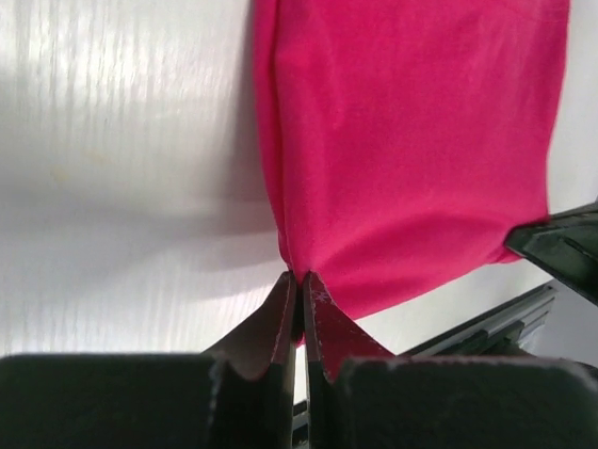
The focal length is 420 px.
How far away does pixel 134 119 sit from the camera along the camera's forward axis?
0.401ft

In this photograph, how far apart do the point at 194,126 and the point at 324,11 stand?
0.212 feet

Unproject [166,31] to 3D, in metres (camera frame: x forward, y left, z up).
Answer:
(0.118, 0.038, 0.054)

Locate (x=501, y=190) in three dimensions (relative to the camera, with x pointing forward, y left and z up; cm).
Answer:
(26.1, -12.6, 2.1)

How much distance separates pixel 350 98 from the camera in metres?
0.171

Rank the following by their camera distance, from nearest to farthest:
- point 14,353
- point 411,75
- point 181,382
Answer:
point 181,382 < point 14,353 < point 411,75

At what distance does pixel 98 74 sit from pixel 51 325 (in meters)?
0.079

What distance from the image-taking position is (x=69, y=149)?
0.114 metres

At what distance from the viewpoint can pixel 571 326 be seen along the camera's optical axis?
74.3 centimetres

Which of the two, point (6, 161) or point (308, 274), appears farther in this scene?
point (308, 274)

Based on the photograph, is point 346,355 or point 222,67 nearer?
point 346,355

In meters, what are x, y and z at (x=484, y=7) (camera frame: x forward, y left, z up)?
(0.219, -0.096, 0.113)

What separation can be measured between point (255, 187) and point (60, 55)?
7.8 centimetres

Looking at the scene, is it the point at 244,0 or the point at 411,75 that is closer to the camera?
the point at 244,0

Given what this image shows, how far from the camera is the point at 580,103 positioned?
1.412ft

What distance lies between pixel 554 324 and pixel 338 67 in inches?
31.12

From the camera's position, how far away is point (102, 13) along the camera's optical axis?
10.6cm

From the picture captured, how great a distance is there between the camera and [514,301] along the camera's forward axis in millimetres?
581

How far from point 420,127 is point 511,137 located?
98 millimetres

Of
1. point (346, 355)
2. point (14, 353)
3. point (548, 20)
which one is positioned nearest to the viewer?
point (346, 355)

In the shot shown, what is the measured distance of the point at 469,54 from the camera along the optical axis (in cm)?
21.8

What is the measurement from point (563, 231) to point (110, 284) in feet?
0.853

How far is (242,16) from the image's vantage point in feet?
0.433
